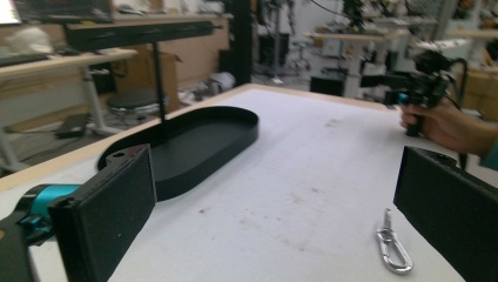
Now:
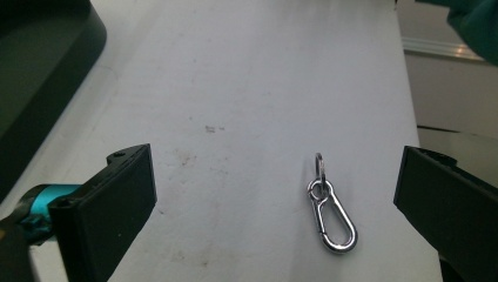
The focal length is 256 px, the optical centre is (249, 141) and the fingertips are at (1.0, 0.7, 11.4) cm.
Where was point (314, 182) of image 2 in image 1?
[382, 229]
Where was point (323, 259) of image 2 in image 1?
[385, 272]
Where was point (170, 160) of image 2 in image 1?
[288, 197]
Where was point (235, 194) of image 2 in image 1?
[326, 223]
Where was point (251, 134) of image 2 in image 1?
[342, 199]
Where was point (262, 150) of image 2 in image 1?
[348, 208]
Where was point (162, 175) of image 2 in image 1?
[282, 203]
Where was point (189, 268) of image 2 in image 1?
[291, 248]
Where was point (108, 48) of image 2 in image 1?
[259, 141]
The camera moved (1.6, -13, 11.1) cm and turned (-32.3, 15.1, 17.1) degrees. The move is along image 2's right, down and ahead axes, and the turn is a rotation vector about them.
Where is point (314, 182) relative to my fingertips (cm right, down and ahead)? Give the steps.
In image 1: (382, 229)
Lens distortion: small
Corrected for the turn = (382, 229) rotated by (32.3, -15.1, -17.1) degrees = (302, 50)
Disparity in y = 50 - 182 = -132 px
Pixels from centre = 50 - 141 = -91 px
Depth = (focal length * move down - pixels from centre * move ahead) / disparity = (256 * (-13) - (-91) * 11.1) / (-132) = (-3328 - (-1010.1)) / (-132) = -2317.9 / (-132) = 17.6 cm
Right of the camera = (x - centre x) * depth / focal length = (314 - 249) * 17.6 / 256 = 4.5 cm
Down from the camera = (y - centre y) * depth / focal length = (182 - 141) * 17.6 / 256 = 2.8 cm
From the fingertips = (right, down, depth) - fingertips = (4.5, 2.8, 17.6) - (1.0, 0.7, 11.4) = (3.5, 2.1, 6.2) cm
Is that point where the fingertips would close? no
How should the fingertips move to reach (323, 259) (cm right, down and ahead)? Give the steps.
In image 1: (385, 272)
Lens distortion: small
Corrected for the turn = (385, 272) rotated by (32.3, -15.1, -17.1) degrees = (308, 86)
Disparity in y = 86 - 259 = -173 px
Pixels from centre = 86 - 141 = -55 px
Depth = (focal length * move down - pixels from centre * move ahead) / disparity = (256 * (-13) - (-55) * 11.1) / (-173) = (-3328 - (-610.5)) / (-173) = -2717.5 / (-173) = 15.7 cm
Right of the camera = (x - centre x) * depth / focal length = (323 - 249) * 15.7 / 256 = 4.5 cm
Down from the camera = (y - centre y) * depth / focal length = (259 - 141) * 15.7 / 256 = 7.2 cm
From the fingertips = (right, down, depth) - fingertips = (4.5, 7.2, 15.7) - (1.0, 0.7, 11.4) = (3.5, 6.5, 4.3) cm
Is that point where the fingertips would close? no
